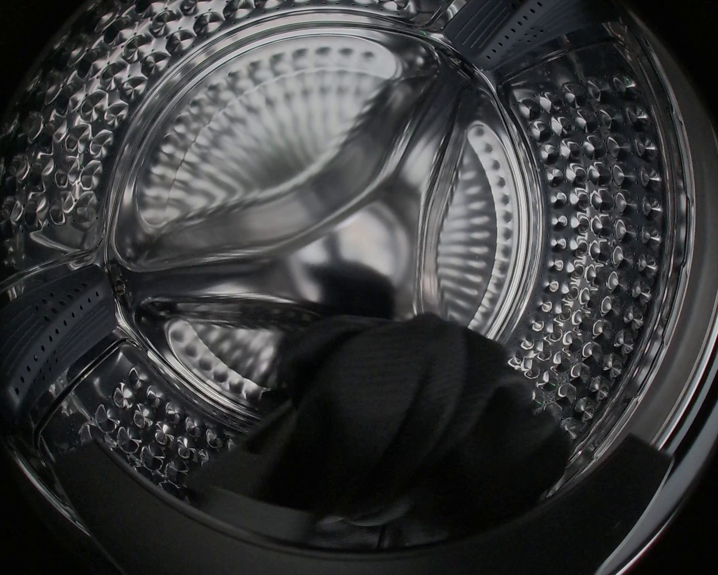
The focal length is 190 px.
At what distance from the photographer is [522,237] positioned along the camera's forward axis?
0.694 feet

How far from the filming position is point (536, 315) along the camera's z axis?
20.4 centimetres

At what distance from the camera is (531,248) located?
0.680 feet

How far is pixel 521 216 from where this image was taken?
0.205 meters

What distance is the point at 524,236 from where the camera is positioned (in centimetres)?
20.9

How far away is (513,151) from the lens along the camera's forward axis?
0.543ft
